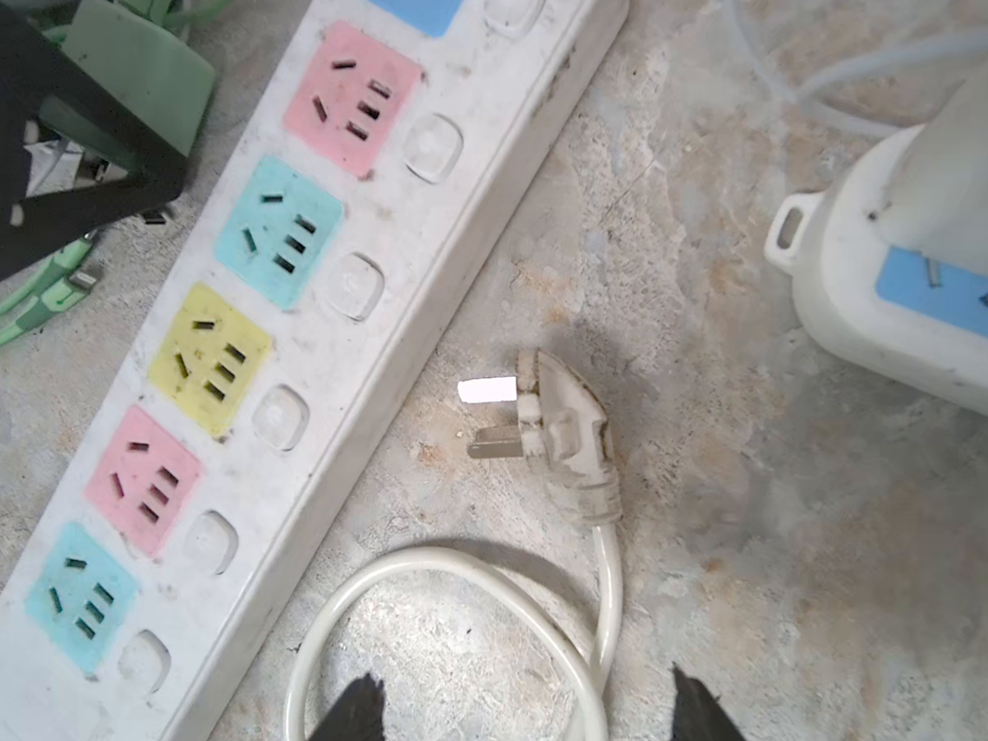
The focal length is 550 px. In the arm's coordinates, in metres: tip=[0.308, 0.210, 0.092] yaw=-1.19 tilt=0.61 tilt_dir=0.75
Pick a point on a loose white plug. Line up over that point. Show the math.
Loose white plug: pixel (565, 430)
Spot straight below the gripper: (578, 595)
Gap right in the picture ≈ 0.001 m
Gap up in the picture ≈ 0.047 m
Picture right, in the arm's axes = (cos(yaw), sin(yaw)) = (cos(-1.19), sin(-1.19)) = (0.372, -0.928)
Picture up, in the arm's axes = (-sin(yaw), cos(yaw)) = (0.928, 0.372)
Move = gap right · picture right + gap up · picture up = 0.001 · (0.372, -0.928) + 0.047 · (0.928, 0.372) = (0.044, 0.017) m
Target = tip + move = (0.308, 0.210) + (0.044, 0.017) = (0.352, 0.227) m
Length of the move = √(0.044² + 0.017²) = 0.047 m
Lined up before the move (within 0.02 m)? 0.047 ≥ 0.02, so no
